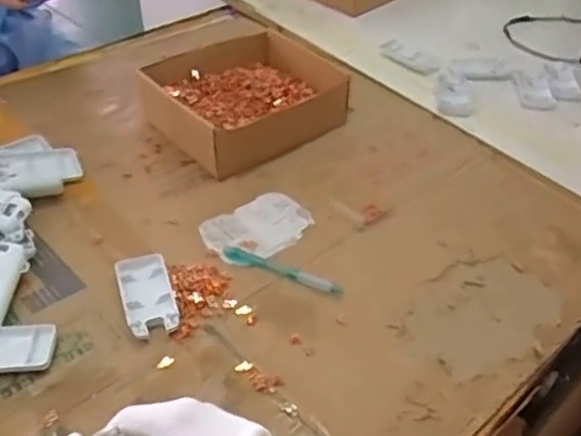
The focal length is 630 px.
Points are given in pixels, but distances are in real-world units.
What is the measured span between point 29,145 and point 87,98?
0.16m

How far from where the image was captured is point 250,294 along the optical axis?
23.80 inches

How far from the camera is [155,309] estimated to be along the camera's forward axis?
579 mm

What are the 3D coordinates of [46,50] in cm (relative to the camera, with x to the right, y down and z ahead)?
(-40.6, -28.0, 109.7)

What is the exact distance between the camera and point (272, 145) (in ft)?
2.53

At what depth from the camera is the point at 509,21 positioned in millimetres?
1051

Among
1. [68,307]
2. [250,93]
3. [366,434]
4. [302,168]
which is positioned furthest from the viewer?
[250,93]

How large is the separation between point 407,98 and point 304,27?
24.7 centimetres

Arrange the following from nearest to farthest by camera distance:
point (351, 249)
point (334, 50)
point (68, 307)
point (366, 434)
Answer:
point (366, 434) → point (68, 307) → point (351, 249) → point (334, 50)

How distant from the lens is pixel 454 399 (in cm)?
53.3

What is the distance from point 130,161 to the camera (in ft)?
2.47

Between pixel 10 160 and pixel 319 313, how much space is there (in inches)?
15.01

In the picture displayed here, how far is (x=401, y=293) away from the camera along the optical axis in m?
0.62

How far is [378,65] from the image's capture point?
0.93 meters

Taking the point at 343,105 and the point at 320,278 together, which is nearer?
the point at 320,278

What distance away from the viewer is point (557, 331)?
59.4 cm

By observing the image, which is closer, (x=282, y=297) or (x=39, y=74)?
(x=282, y=297)

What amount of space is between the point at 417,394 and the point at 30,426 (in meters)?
0.31

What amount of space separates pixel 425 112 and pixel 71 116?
1.497ft

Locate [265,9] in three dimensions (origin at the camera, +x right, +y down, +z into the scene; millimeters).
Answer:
(-40, -343, 1060)

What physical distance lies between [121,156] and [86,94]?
0.543 feet

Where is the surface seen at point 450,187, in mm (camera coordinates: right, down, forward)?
(189, -36, 737)

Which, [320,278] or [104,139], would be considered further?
[104,139]
